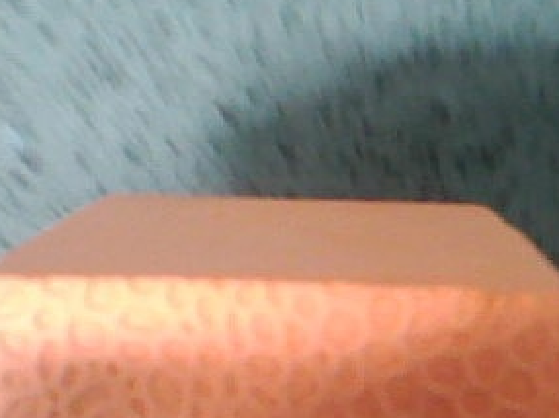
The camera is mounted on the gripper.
the worktop at (235, 4) z distance from camera	0.176 m.
the point at (491, 352) observed depth	0.088 m.
viewer distance to the point at (239, 73)	0.177 m.
farther from lens, the point at (393, 137) or the point at (237, 274)	The point at (393, 137).
measured depth of the point at (225, 12)	0.176 m.
the worktop at (235, 4) → the point at (393, 137) length	0.038 m.
3D distance between the point at (491, 352) and the point at (239, 73)	0.100 m.
the point at (558, 57) depth from viewpoint	0.171 m.
